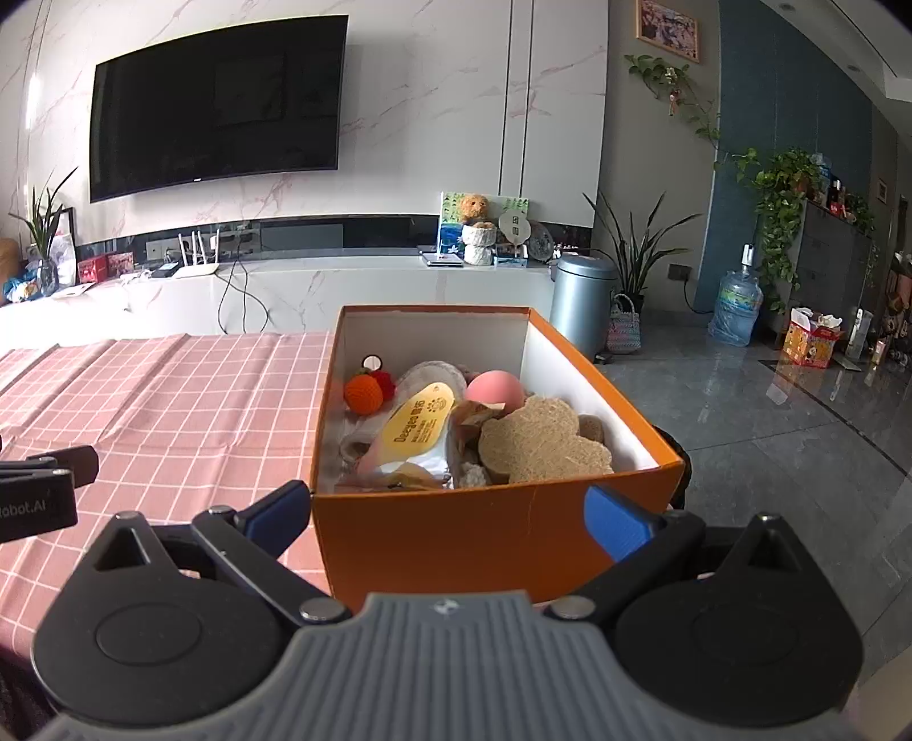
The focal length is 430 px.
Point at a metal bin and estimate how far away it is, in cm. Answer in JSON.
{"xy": [583, 301], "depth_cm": 154.4}
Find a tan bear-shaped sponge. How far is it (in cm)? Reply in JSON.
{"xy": [542, 442], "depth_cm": 29.4}
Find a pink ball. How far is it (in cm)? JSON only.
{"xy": [492, 388], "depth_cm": 35.4}
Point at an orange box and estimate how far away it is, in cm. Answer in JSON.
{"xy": [456, 536], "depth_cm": 21.3}
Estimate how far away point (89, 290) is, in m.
1.341
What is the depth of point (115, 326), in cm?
142.8
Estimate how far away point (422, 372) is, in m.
0.439
